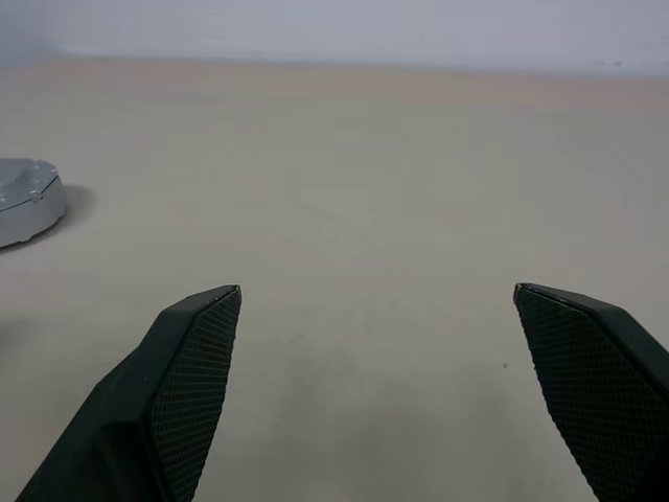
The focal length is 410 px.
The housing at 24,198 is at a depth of 23.1 centimeters.
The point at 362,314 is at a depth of 19.2 centimeters.
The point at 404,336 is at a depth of 17.9 centimeters.
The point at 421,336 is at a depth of 17.8 centimeters.
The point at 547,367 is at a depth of 8.9 centimeters.
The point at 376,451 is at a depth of 13.4 centimeters.
